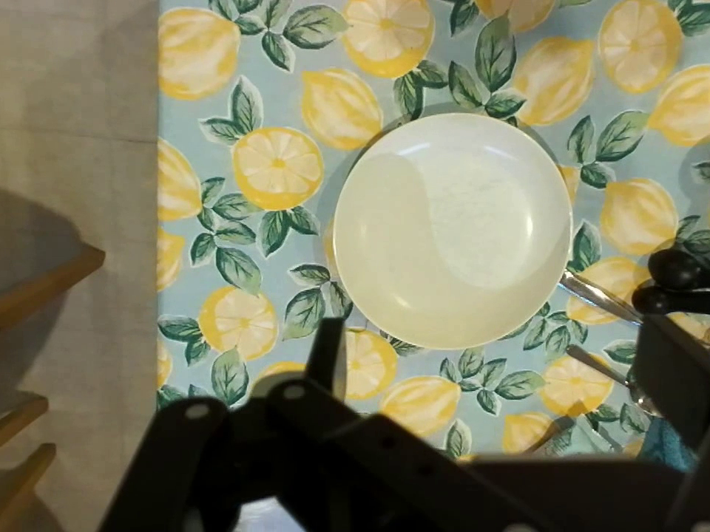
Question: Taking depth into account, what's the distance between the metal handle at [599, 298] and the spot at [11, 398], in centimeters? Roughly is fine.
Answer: approx. 144 cm

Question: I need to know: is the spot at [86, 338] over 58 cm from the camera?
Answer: yes

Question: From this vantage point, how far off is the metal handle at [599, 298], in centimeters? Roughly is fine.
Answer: approx. 52 cm

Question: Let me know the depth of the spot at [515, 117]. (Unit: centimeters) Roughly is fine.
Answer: approx. 48 cm

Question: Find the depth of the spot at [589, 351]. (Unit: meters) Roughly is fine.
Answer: approx. 0.54 m

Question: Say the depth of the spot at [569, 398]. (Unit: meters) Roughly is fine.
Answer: approx. 0.56 m

